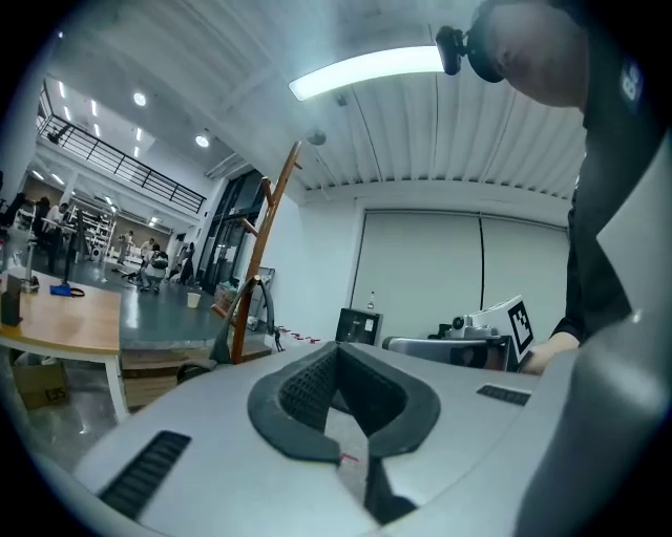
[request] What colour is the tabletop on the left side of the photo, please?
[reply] The tabletop on the left is a light wood brown.
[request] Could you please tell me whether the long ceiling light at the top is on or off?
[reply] Switched on
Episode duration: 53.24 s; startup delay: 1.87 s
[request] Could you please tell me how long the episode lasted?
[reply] The episode lasted 53.24 s.
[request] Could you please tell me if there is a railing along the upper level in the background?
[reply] Yes, there is a railing along the upper level.
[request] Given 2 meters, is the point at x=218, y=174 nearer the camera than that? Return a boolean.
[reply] False
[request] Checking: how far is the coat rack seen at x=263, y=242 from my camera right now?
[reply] Roughly 0.47 meters
